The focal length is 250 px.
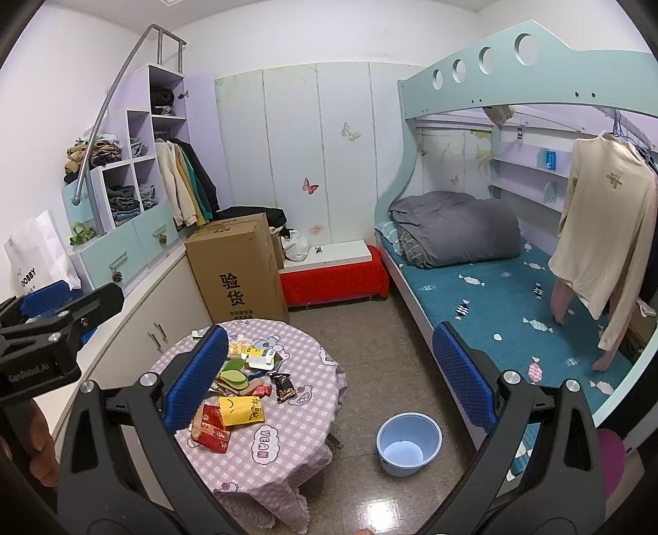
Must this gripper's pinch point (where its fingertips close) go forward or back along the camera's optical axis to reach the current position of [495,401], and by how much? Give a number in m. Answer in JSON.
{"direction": "back", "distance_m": 0.072}

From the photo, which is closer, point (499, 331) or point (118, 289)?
point (118, 289)

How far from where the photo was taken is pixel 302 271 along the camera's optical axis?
1771 millimetres

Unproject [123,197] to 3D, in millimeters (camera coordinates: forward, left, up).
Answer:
(883, 984, 264)

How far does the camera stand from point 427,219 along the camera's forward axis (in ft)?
5.15

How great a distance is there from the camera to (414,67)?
1.53m

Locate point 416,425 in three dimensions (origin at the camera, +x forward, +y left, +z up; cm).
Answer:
(81.8, -34.9, -70.1)

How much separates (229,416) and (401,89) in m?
2.08

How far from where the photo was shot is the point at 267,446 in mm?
391

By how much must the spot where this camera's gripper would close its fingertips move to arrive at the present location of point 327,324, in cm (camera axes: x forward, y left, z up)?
(164.7, 2.7, -46.8)

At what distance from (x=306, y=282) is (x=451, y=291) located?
3.232 feet

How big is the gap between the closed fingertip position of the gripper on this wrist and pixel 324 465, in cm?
50.5

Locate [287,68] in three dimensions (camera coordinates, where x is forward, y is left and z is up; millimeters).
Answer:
(1496, 321, 1368)

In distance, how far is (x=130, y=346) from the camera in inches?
27.83

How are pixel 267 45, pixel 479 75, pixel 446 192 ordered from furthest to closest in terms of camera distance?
1. pixel 446 192
2. pixel 267 45
3. pixel 479 75

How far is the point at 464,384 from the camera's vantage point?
0.08 meters

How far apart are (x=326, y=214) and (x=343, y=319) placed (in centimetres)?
81.5

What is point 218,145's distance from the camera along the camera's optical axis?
1618mm

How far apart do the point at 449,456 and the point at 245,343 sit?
1017mm

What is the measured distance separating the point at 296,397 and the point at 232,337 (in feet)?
1.02

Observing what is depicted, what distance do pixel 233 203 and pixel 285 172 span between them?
1.530 ft

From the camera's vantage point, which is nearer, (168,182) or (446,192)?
(168,182)

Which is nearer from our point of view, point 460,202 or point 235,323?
point 235,323

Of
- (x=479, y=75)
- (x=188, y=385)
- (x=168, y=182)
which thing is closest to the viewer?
(x=188, y=385)

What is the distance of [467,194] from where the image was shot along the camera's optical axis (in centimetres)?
194.9

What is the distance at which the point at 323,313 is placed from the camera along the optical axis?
188.5 cm

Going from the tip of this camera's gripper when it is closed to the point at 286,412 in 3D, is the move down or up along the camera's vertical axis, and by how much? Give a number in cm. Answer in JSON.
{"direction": "down", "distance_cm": 31.2}
